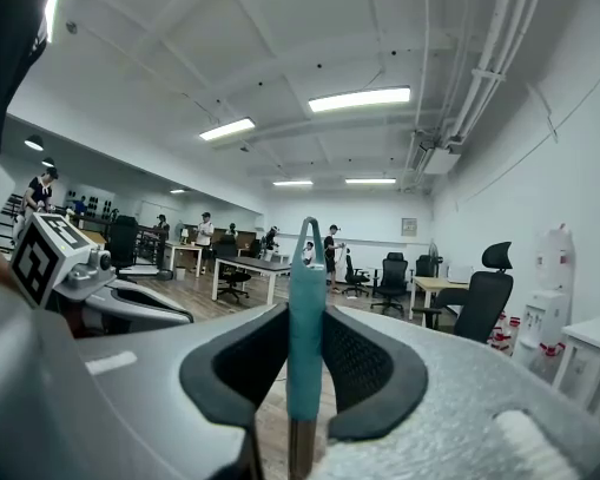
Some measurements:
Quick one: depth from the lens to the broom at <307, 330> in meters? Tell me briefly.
It's about 0.10 metres away.

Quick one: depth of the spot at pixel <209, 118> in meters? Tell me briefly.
It's about 2.98 metres away.

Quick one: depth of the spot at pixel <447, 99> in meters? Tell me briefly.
It's about 1.51 metres away.

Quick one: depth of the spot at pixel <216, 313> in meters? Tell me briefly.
It's about 2.37 metres away.

